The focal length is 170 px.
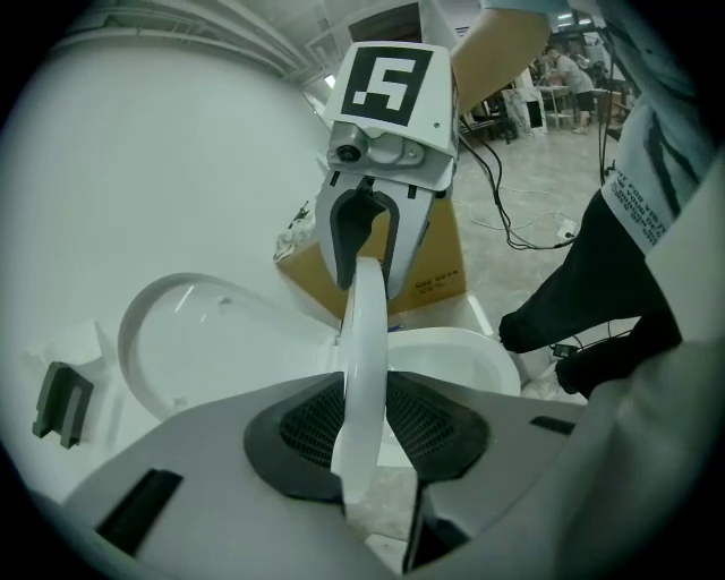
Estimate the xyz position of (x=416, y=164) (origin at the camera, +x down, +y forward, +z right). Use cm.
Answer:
(-8.5, 10.0, 3.6)

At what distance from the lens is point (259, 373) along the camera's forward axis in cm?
36.7

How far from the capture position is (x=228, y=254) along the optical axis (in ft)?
1.893

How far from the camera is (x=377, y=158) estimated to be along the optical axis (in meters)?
0.105

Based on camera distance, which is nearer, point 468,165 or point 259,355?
point 259,355

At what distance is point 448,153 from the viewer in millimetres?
91

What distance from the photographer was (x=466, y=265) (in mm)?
1012

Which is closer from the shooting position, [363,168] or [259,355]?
[363,168]

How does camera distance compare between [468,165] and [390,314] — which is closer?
[390,314]

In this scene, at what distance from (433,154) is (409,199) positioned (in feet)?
0.121

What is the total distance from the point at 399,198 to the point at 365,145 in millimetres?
46

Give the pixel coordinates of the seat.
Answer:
[365,330]

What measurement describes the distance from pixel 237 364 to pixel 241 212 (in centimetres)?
70.1

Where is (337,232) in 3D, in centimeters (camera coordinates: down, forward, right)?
(-5.3, 15.7, -2.5)

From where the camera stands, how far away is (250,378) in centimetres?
34.3

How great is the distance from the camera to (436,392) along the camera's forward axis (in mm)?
64

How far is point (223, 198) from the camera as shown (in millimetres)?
596

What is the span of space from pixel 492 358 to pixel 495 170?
226.8 centimetres
